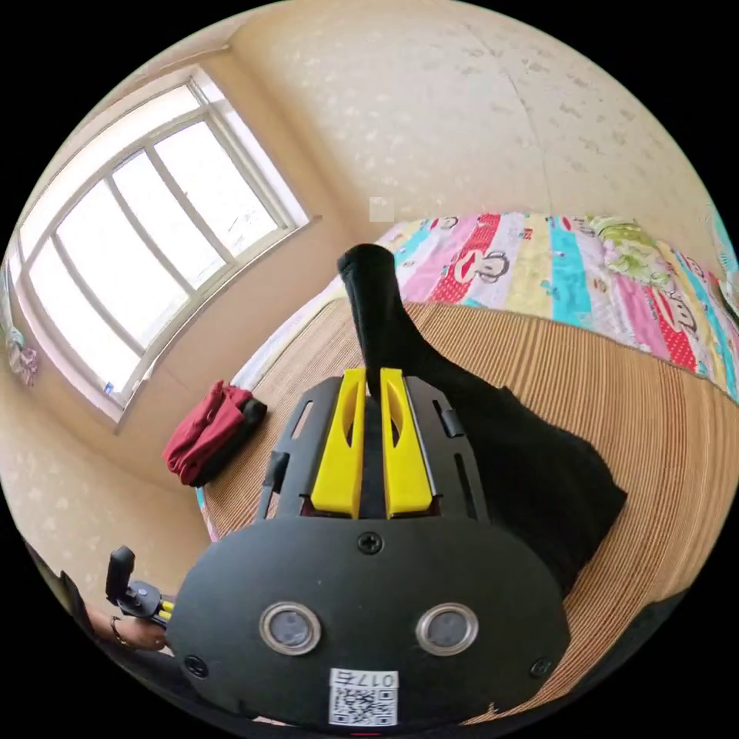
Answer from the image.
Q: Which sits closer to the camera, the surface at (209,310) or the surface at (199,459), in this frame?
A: the surface at (199,459)
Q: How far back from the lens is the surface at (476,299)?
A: 21.4 in
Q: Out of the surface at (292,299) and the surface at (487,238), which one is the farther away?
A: the surface at (292,299)
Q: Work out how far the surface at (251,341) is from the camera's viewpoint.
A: 50.4 in
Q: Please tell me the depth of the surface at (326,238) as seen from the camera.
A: 55.6 in
